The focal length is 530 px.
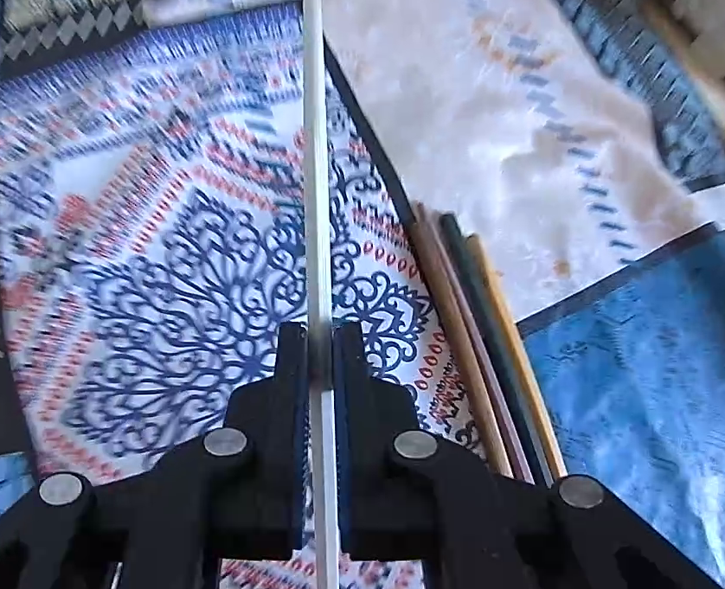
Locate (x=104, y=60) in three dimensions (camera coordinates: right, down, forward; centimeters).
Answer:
(-12.2, -10.8, 21.2)

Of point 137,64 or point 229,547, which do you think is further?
point 137,64

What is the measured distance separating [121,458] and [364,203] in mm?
137

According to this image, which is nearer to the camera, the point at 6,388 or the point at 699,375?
the point at 6,388

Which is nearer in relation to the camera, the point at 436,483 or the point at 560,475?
the point at 436,483

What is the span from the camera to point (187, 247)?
0.198 metres

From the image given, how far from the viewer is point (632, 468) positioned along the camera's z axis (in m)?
0.206

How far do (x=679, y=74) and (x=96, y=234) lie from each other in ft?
1.174

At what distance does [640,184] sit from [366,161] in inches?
5.76

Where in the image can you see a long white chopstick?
[315, 134]

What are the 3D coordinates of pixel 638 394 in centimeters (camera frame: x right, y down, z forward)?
(12.4, 4.9, 21.6)

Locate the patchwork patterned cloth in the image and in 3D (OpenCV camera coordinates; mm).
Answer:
(540,134), at (89, -76, 245)

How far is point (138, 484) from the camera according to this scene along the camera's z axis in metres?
0.073

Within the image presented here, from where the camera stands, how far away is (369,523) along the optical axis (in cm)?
7.1

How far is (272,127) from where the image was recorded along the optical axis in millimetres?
219

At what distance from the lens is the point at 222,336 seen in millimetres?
191

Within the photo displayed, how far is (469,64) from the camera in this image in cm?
24.9

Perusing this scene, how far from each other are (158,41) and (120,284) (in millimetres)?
121

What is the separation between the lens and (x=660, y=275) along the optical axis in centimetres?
23.8
